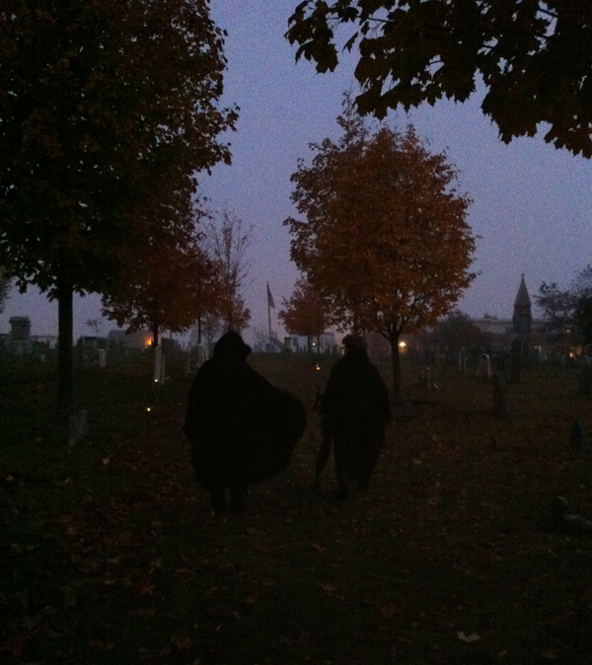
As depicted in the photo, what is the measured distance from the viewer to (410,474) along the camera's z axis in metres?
13.0

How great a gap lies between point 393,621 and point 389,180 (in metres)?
17.8

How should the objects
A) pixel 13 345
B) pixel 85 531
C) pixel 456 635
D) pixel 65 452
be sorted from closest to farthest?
pixel 456 635 < pixel 85 531 < pixel 65 452 < pixel 13 345

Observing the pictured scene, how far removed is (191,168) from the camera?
49.4ft

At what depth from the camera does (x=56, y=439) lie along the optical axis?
1344 centimetres

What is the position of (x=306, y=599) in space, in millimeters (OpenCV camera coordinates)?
(78, 2007, 6625)

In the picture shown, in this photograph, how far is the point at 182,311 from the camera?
26703 millimetres

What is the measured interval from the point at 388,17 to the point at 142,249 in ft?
28.5

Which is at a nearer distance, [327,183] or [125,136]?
[125,136]

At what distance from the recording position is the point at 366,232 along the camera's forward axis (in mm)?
22562

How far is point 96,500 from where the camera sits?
9.90 metres

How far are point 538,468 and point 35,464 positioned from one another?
7.34 m

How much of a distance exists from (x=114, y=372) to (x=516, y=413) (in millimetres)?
13123

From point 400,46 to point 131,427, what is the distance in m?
10.8

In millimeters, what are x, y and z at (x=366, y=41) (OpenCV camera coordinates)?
(557, -2294, 6957)

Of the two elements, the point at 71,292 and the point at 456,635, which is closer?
the point at 456,635

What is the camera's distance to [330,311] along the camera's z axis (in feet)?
82.7

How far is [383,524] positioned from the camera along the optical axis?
9.39 m

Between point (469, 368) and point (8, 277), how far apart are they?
3734cm

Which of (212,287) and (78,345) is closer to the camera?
(212,287)

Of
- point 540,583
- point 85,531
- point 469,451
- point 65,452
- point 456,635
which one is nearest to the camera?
point 456,635

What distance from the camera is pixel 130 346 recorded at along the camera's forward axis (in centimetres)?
6712

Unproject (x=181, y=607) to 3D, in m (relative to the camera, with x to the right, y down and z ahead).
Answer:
(-0.83, 1.99, 6.38)
